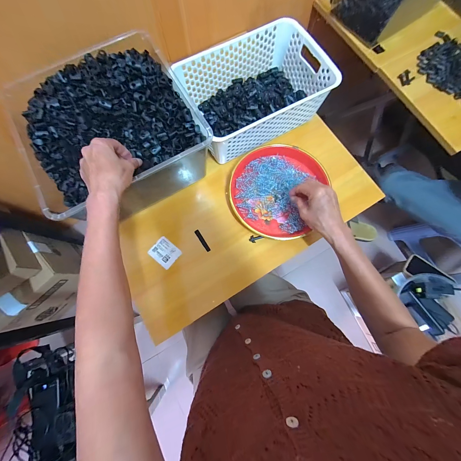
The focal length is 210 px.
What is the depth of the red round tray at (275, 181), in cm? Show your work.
Opposite edges: (228, 184), (329, 184)
Actual size ≈ 22.8 cm
Size in the image = 329 - 228 = 101 px
Depth = focal length × actual size / size in the image = 210 × 22.8 / 101 = 47.4 cm
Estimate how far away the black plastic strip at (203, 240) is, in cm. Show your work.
Opposite edges: (195, 230), (209, 251)
Actual size ≈ 5.6 cm
Size in the image = √((209 - 195)² + (251 - 230)²) = 25 px
Depth = focal length × actual size / size in the image = 210 × 5.6 / 25 = 47.0 cm
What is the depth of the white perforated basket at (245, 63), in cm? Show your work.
Opposite edges: (212, 139), (341, 78)
Actual size ≈ 32.4 cm
Size in the image = √((341 - 212)² + (139 - 78)²) = 143 px
Depth = focal length × actual size / size in the image = 210 × 32.4 / 143 = 47.6 cm
